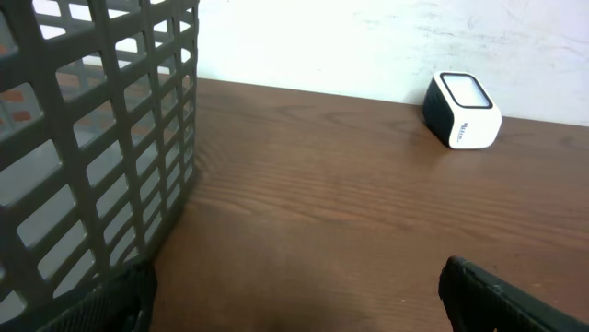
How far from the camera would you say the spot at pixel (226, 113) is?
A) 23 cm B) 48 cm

B

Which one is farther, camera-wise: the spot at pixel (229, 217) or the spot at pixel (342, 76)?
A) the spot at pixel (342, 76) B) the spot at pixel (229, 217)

A

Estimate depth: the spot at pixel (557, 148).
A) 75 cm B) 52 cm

B

